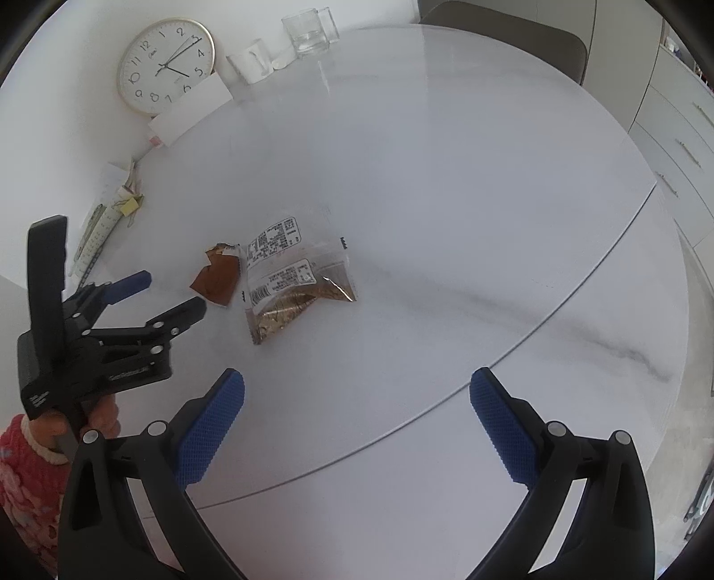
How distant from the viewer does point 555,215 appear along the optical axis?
8.40 inches

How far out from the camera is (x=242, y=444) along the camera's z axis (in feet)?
0.69

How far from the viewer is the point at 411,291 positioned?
8.79 inches

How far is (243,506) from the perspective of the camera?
0.612 ft

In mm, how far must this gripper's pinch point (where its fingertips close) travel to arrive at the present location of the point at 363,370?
85

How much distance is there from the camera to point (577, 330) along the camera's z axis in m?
0.18

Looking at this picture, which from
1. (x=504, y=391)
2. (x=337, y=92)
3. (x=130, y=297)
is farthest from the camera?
(x=337, y=92)

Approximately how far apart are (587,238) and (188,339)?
43.2 cm

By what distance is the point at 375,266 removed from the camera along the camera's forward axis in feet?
0.78

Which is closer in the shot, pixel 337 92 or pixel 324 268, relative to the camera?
pixel 324 268

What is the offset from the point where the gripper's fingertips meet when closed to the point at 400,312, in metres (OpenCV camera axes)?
(0.035, -0.022, 0.090)

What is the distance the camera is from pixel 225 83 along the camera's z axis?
0.45 meters

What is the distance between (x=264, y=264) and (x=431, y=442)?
194mm

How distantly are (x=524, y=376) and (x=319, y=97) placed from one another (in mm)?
469

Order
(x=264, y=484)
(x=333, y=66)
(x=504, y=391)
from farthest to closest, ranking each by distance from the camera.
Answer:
(x=333, y=66), (x=264, y=484), (x=504, y=391)

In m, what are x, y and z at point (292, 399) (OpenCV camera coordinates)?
(-0.054, 0.088, 0.214)

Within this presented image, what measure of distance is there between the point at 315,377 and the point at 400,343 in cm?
7.4

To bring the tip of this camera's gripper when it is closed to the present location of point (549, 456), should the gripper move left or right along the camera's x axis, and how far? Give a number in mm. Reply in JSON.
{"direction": "right", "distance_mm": 53}

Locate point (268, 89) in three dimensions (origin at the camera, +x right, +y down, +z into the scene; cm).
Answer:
(-17.9, -41.9, 42.6)

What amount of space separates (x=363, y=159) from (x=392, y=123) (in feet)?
0.25

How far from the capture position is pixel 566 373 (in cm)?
16.9

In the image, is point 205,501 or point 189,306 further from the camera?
point 205,501

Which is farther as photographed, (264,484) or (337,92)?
(337,92)

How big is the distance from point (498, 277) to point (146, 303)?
1.375 ft

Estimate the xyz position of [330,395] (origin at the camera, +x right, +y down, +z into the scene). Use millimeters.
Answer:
(-21, 81, 209)

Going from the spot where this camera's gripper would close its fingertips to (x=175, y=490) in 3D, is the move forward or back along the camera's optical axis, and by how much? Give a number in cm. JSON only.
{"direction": "back", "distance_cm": 8.8}

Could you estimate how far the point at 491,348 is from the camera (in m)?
0.19
